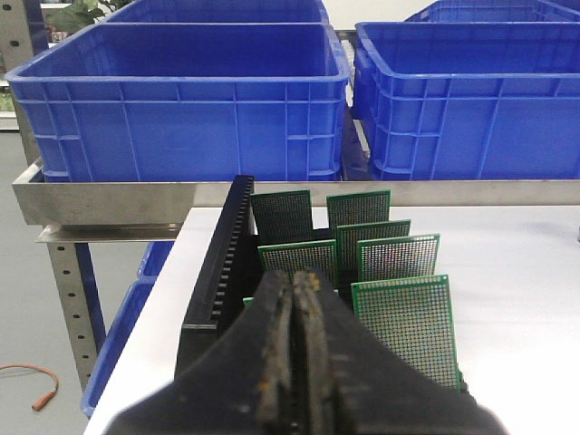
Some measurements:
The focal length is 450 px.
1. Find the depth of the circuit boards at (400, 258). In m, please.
0.346 m.
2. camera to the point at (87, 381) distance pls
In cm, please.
Approximately 87.6 cm.
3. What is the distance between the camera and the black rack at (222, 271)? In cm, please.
The depth is 30.6 cm.
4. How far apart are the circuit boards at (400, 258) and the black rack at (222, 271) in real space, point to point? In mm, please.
Around 138 mm, point to point.
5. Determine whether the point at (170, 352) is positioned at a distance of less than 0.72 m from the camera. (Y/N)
Y.
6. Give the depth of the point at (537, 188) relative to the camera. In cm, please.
Depth: 61.0 cm.
